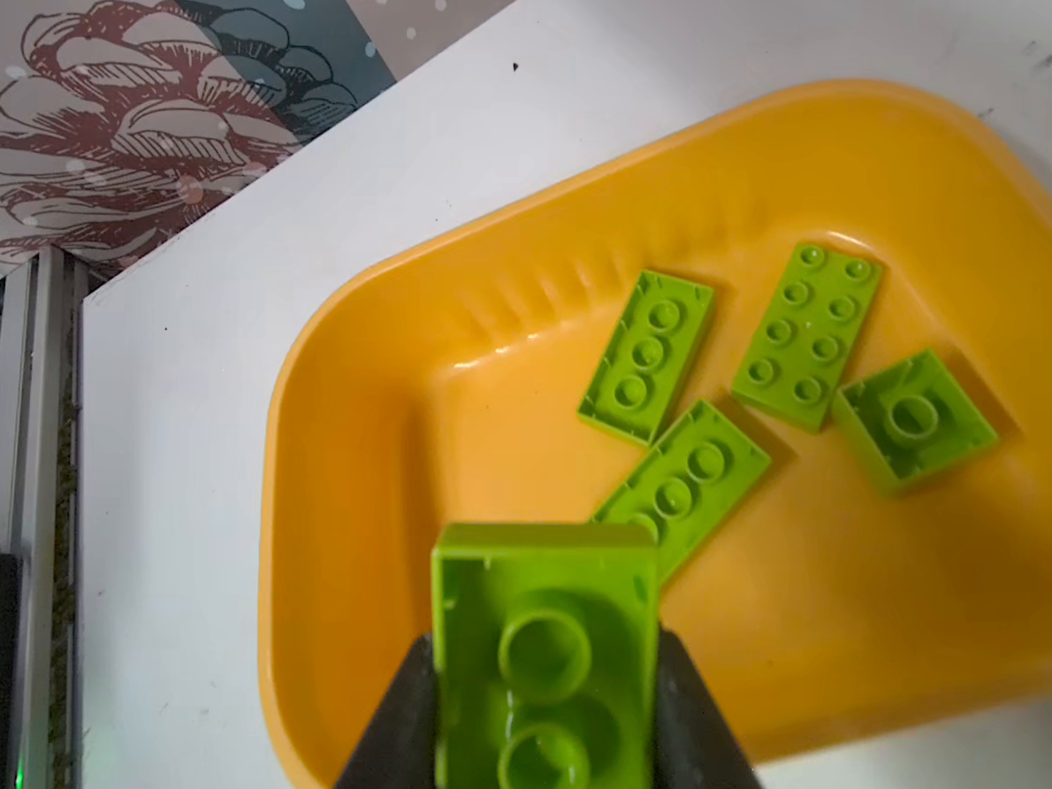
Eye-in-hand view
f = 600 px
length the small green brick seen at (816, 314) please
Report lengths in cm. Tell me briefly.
6.5 cm.
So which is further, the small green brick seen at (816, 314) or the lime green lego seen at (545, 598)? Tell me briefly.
It would be the small green brick.
